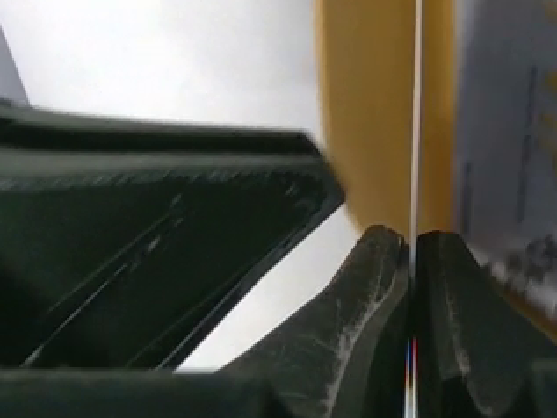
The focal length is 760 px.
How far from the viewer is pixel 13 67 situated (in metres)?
0.717

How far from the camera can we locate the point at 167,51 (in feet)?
1.212

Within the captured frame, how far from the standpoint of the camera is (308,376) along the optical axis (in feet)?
0.246

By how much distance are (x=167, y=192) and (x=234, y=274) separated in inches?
1.00

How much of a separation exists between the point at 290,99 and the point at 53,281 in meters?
0.132

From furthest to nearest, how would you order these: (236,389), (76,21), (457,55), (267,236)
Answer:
1. (76,21)
2. (267,236)
3. (457,55)
4. (236,389)

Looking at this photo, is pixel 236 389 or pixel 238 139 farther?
pixel 238 139

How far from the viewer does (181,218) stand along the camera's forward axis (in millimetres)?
179

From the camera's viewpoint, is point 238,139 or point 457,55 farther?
point 238,139

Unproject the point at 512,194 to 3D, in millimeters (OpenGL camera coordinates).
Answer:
(50, 3, -158)

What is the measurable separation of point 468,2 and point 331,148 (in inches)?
2.19

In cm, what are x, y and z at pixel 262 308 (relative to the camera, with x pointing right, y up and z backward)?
(-0.6, -5.0, -40.2)

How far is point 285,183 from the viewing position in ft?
0.592

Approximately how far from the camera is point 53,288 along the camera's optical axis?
0.583 ft

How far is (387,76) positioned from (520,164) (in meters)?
0.042

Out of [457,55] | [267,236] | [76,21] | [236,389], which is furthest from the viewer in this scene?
[76,21]

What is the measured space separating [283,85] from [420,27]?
12.3 cm

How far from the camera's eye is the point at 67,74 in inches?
21.22

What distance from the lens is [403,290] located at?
11.3cm

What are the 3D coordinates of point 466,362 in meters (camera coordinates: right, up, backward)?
(0.020, -0.016, -0.078)

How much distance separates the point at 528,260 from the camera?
0.163 m

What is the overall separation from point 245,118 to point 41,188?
0.533 feet

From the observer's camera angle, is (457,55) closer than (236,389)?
No
